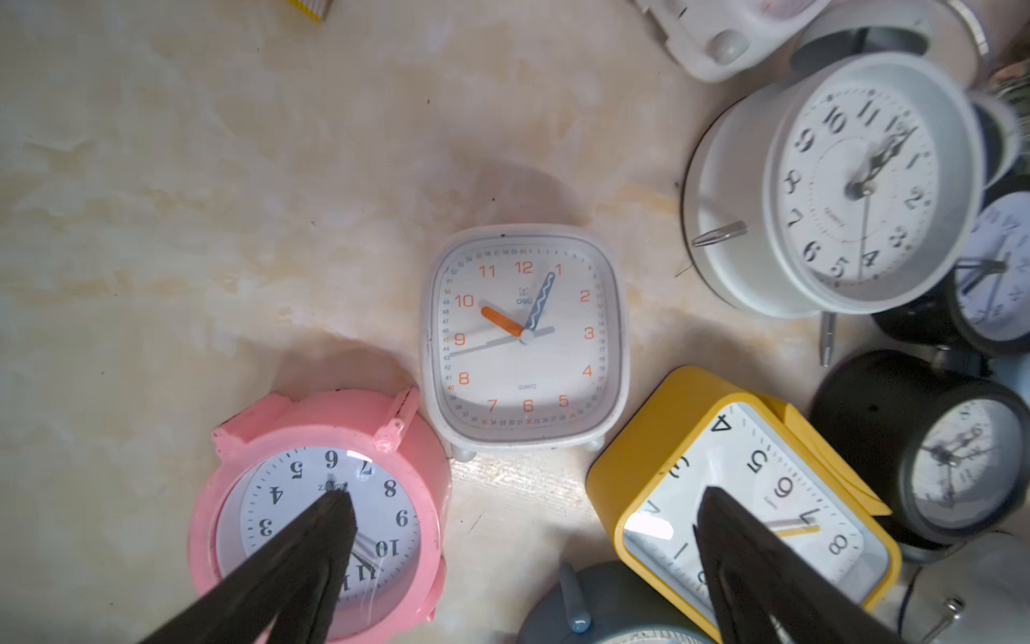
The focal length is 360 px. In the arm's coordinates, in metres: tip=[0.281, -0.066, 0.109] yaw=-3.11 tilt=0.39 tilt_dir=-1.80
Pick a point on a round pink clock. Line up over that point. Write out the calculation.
Round pink clock: at (376, 502)
Going straight down, the gripper lands at: (504, 421)
Gap right in the image: about -0.058 m
Gap up in the image: about -0.037 m
Image right, in the arm's axes = (cos(yaw), sin(yaw)) = (cos(-3.11), sin(-3.11)) = (-1.000, -0.032)
Image up, in the arm's axes = (-sin(yaw), cos(yaw)) = (0.032, -1.000)
Move = gap right * image right + gap up * image up = -0.058 * (-1.000, -0.032) + (-0.037) * (0.032, -1.000) = (0.057, 0.039) m
Goal = tip + move = (0.281, -0.066) + (0.057, 0.039) = (0.338, -0.027) m
Distance to move = sqrt(0.057^2 + 0.039^2) = 0.069 m
Lined up before the move (within 0.02 m)? 0.069 >= 0.02, so no
